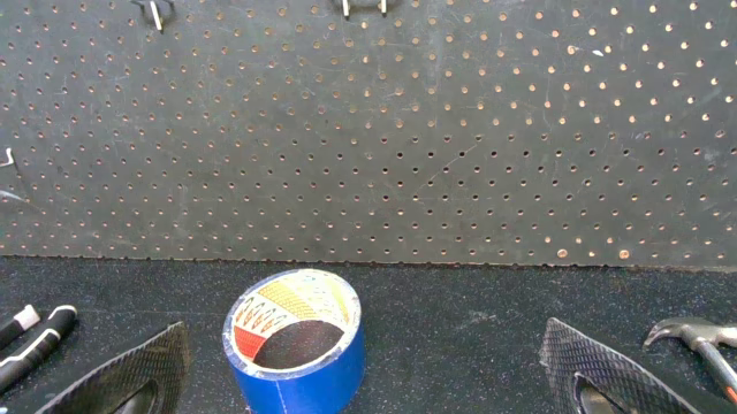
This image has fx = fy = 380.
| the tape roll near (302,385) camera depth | 0.209 meters |
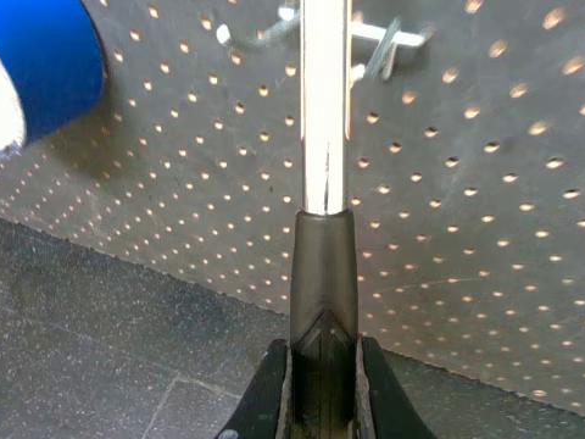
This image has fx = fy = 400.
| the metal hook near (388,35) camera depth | 0.149 meters |
